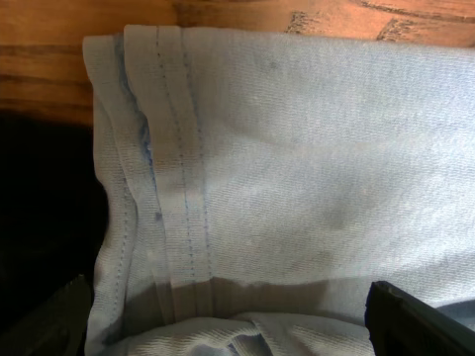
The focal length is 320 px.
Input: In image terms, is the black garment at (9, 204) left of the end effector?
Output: yep
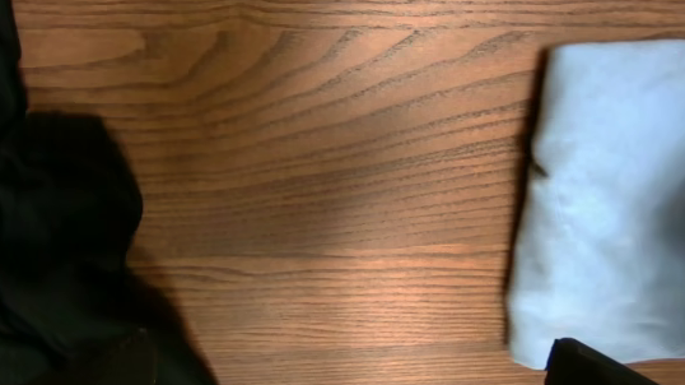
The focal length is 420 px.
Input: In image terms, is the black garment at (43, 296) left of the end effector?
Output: yep
